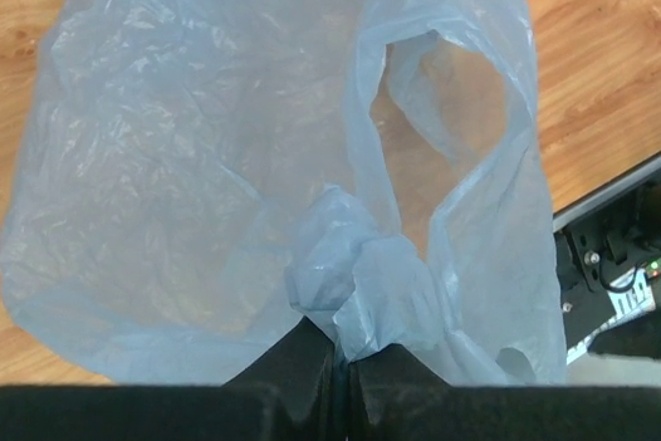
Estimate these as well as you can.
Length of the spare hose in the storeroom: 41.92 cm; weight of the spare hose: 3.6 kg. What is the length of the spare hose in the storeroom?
41.92 cm
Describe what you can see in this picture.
A dark gripper at the bottom edge pinches a thin, see-through light blue plastic bag, which is spread over a wood-grain surface. On the right, past the edge of the surface, there are dark parts with screws, a cable and a label with printed markings.
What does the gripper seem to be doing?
Picking up or moving a plastic bag
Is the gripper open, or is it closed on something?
It is closed on a bunched-up piece of thin plastic.
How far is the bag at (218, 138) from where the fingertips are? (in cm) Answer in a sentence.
I'd put it at 22.2 cm.
